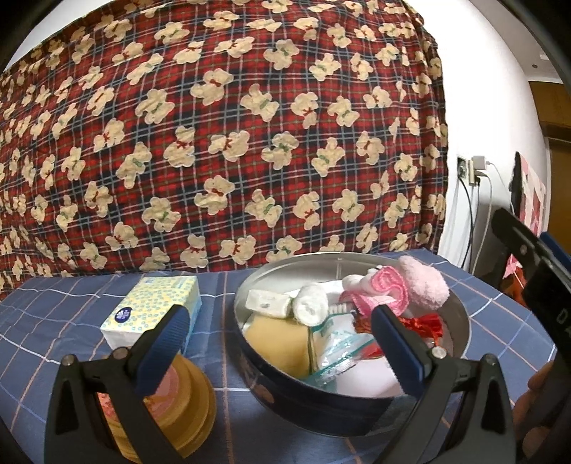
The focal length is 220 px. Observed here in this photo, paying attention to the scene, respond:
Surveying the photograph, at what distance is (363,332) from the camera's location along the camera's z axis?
0.574 feet

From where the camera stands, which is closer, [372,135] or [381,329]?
[381,329]

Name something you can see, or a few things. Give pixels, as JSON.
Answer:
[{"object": "desk", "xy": [54, 321]}]

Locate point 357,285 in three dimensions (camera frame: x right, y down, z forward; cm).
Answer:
(9.2, 4.8, 24.4)

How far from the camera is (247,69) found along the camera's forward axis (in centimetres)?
30.7

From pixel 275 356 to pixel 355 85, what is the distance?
0.536m

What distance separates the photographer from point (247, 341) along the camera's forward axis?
15.2cm

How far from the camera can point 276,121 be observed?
36.8 cm

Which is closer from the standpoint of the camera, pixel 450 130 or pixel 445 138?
pixel 445 138

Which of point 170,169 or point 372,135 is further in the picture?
point 372,135

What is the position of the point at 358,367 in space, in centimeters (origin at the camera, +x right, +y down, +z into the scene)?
(6.6, 10.2, 15.3)

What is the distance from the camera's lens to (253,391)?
16.9 centimetres

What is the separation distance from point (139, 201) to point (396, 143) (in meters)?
0.593

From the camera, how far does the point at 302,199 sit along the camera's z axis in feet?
1.447

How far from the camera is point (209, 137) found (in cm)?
34.6

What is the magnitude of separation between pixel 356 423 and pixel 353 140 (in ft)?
1.577

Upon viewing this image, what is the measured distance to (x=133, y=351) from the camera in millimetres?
64

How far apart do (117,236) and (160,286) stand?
0.677 feet
